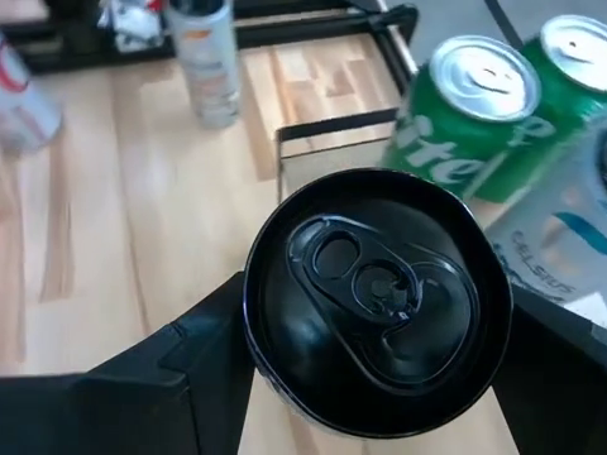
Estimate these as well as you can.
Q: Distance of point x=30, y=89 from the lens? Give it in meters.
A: 0.424 m.
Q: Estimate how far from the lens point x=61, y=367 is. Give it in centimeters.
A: 38.4 cm.
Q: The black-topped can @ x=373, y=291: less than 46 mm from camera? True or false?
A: False.
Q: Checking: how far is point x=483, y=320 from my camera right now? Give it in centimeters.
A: 8.4 cm.
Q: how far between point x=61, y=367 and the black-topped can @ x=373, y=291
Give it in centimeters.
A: 39.6 cm.
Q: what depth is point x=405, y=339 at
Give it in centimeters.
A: 7.8 cm.
